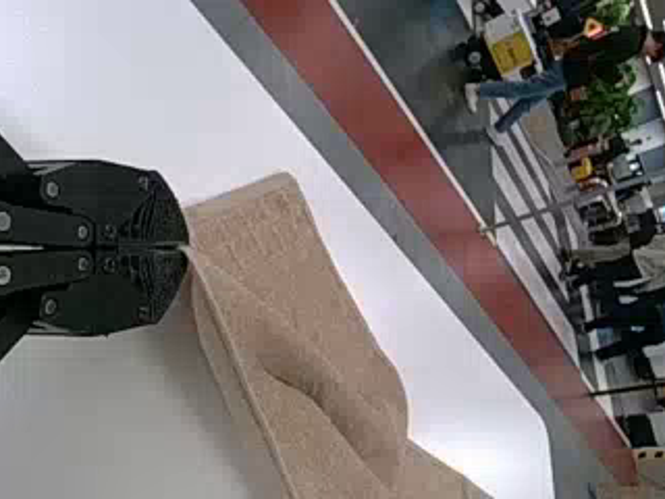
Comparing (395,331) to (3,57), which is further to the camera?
(395,331)

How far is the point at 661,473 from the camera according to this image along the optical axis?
512.3 centimetres

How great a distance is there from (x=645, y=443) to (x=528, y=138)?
450.9 cm

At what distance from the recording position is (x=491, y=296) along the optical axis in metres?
3.356

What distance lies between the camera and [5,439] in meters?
0.231

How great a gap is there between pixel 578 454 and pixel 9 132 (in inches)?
185.60

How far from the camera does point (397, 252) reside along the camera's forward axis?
0.616m

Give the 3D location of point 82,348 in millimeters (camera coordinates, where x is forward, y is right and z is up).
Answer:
(270, -150, -59)

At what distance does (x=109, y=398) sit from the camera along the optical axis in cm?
27.1

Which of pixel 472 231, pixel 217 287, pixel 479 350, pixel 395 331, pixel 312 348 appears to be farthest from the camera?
pixel 472 231

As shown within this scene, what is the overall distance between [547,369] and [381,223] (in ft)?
8.542

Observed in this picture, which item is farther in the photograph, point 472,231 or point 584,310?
point 584,310

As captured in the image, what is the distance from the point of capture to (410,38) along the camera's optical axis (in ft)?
12.389

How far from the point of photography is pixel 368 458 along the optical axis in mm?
428

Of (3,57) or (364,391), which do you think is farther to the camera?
(364,391)

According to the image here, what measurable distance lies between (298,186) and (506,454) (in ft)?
1.798

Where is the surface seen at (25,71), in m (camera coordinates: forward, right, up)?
(0.296, -0.202, 0.117)

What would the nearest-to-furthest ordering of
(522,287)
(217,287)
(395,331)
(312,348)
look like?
1. (217,287)
2. (312,348)
3. (395,331)
4. (522,287)

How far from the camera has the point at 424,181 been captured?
300.7 centimetres

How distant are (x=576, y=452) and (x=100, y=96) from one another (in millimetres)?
4628

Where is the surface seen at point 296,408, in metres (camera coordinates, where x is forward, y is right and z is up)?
(0.368, -0.030, -0.130)

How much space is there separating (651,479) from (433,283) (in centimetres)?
466.7

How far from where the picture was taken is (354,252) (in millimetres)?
534
